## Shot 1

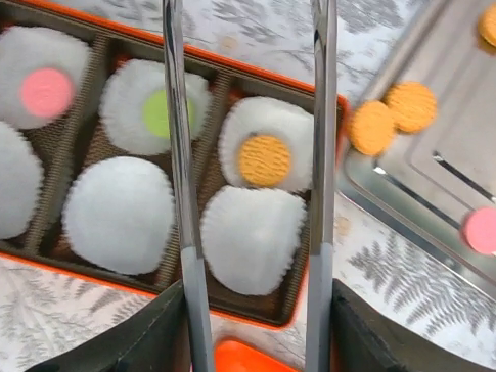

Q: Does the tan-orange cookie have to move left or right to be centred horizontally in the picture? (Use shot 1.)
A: Left.
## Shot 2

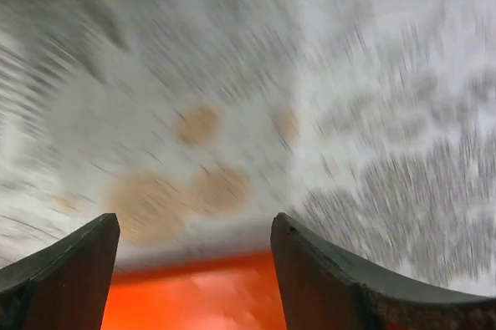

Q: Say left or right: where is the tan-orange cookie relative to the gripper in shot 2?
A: Left.
